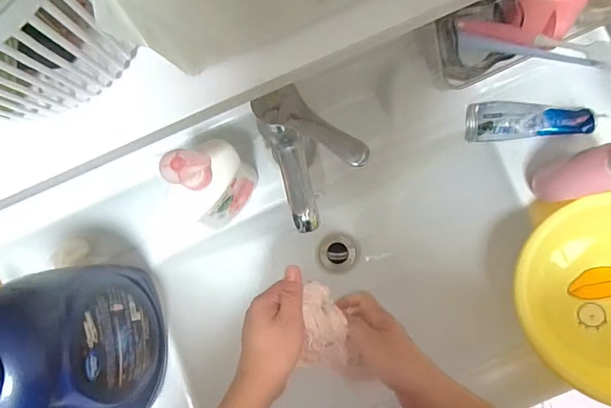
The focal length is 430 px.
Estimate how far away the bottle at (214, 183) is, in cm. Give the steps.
Edges: (161, 175), (258, 176)
Real size ≈ 10.5 cm
Apparent size = √((258 - 161)² + (176 - 175)²) = 97 px
Distance from the camera = focal length · real size / apparent size = 430 · 10.5 / 97 = 46.5 cm
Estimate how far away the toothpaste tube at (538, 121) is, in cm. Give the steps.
Edges: (465, 122), (597, 117)
Real size ≈ 16.5 cm
Apparent size = √((597 - 465)² + (122 - 117)²) = 132 px
Distance from the camera = focal length · real size / apparent size = 430 · 16.5 / 132 = 53.8 cm
